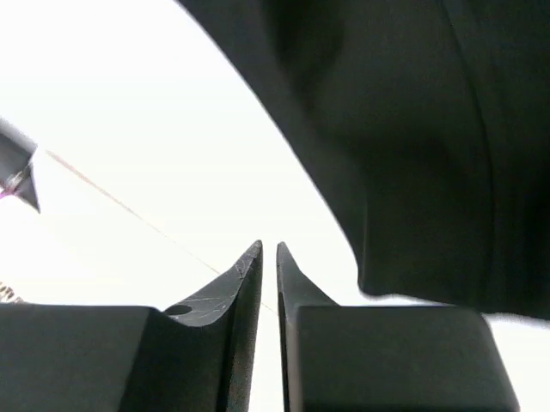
> Tell me if the surface at [403, 241] is farther away than the surface at [99, 198]. Write 1 for yes and 0 for no.
0
> Tell me if the surface at [296, 51] is farther away than the surface at [210, 167]. Write 1 for yes and 0 for no.
0
> Tell me if the surface at [267, 182] is farther away than the surface at [534, 267]. Write 1 for yes and 0 for no.
1
